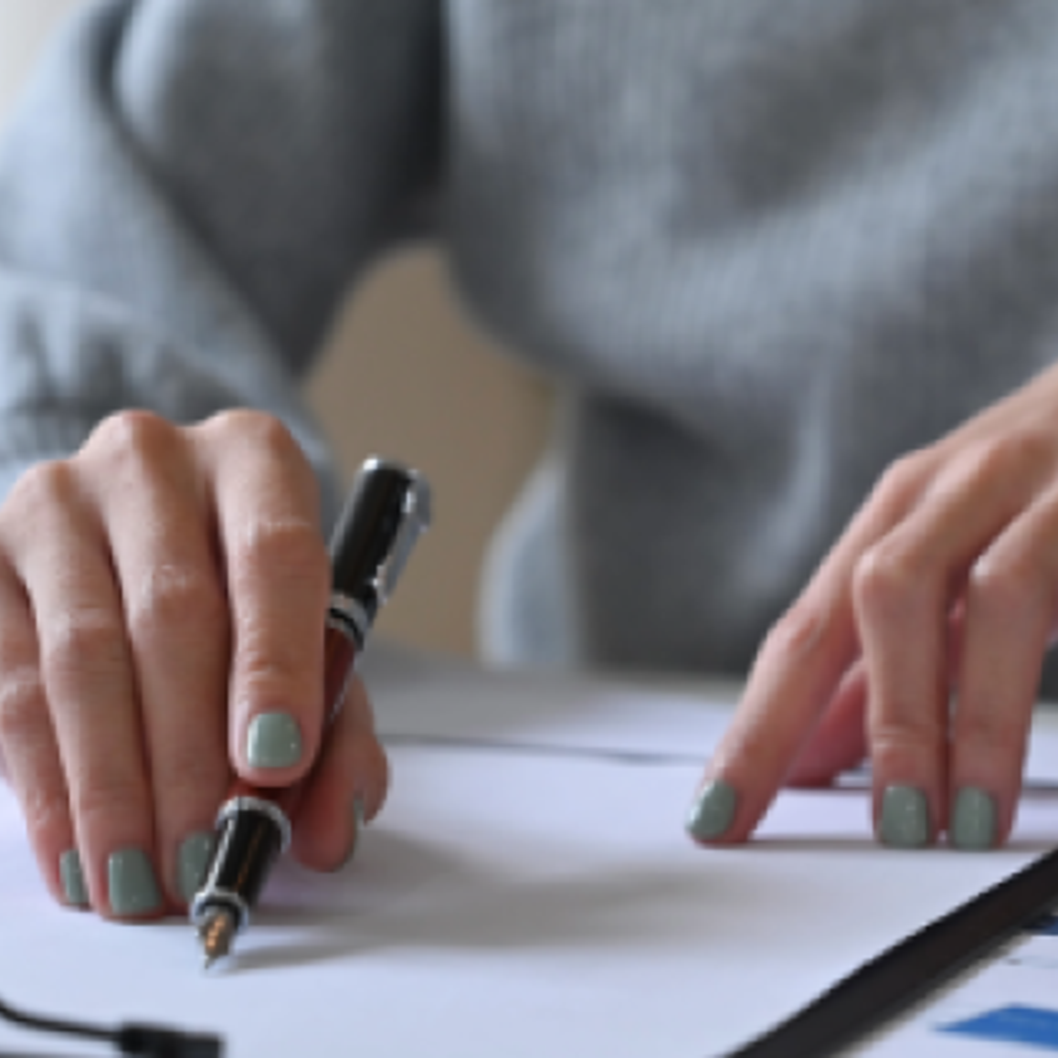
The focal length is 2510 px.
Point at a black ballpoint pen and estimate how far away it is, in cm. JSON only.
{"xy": [348, 626], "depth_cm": 48.5}
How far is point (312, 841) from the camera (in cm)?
46.4
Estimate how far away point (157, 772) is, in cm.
45.7
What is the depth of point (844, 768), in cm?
56.0
